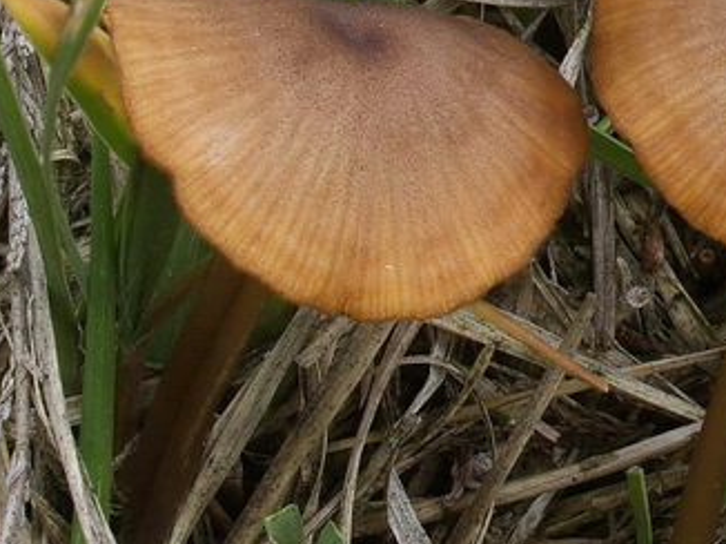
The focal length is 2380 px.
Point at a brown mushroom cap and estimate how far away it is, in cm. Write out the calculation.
Location: (350, 141)
Edge pixels: (119, 56), (560, 212)
Size in the image = √((560 - 119)² + (212 - 56)²) = 468 px
Real size ≈ 2.7 cm
Depth = focal length · real size / size in the image = 2380 · 2.7 / 468 = 13.7 cm
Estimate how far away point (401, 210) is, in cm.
13.7
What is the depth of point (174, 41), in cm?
13.8
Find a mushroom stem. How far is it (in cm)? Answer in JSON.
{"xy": [715, 462], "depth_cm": 16.6}
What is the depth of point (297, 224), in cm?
13.5
